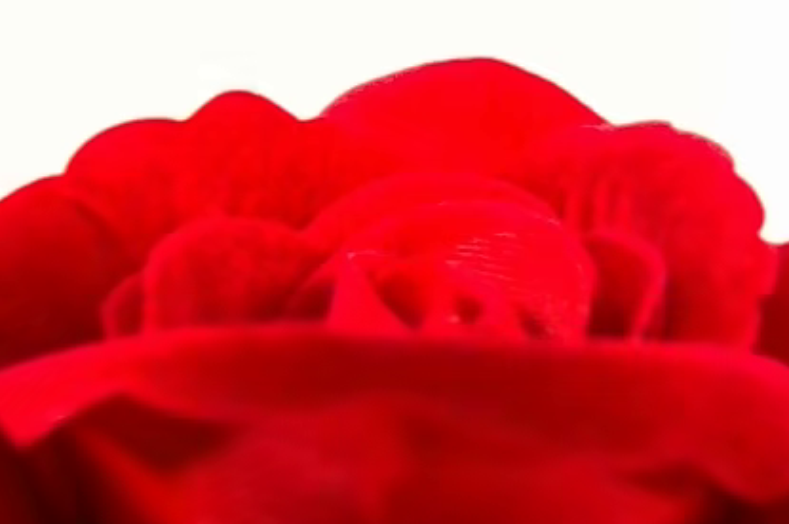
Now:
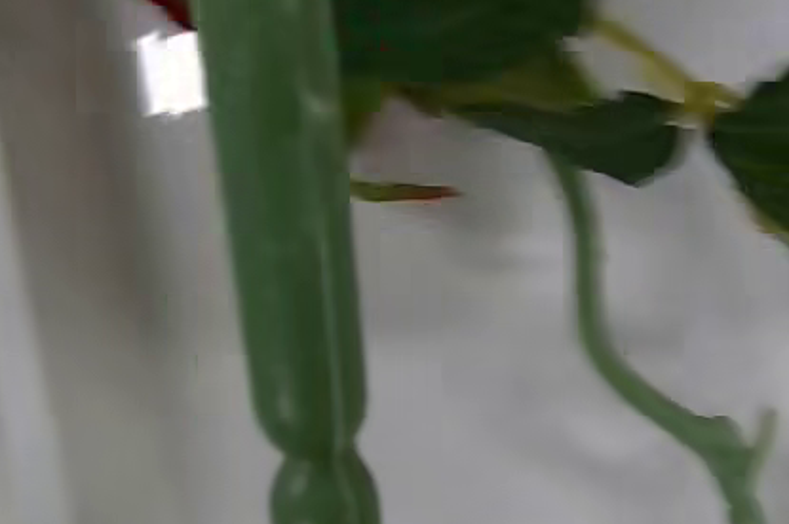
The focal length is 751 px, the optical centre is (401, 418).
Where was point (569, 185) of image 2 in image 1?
out of view
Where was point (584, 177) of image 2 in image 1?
out of view
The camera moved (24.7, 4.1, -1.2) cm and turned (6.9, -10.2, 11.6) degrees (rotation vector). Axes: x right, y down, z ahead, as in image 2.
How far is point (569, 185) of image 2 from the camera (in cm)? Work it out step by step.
Same point in image 1: out of view, so can't triangulate
Depth by eye ≈ 14.9 cm
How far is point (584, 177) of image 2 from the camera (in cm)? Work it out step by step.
Same point in image 1: out of view, so can't triangulate
Depth by eye ≈ 14.8 cm
